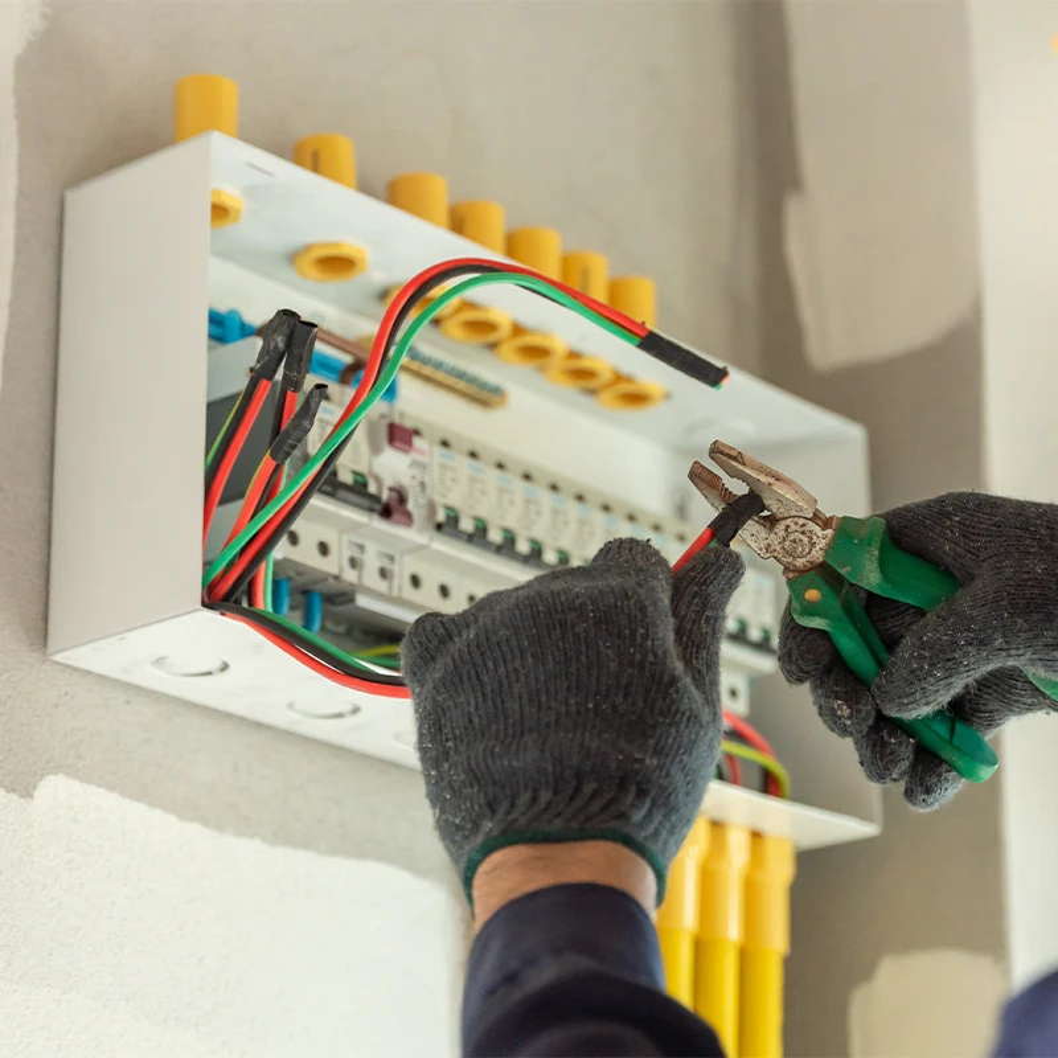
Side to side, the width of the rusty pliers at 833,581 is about 1.9 in.
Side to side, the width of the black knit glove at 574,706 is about 4.3 in.
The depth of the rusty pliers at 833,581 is 39.5 in.
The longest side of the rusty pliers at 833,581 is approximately 6.6 in.
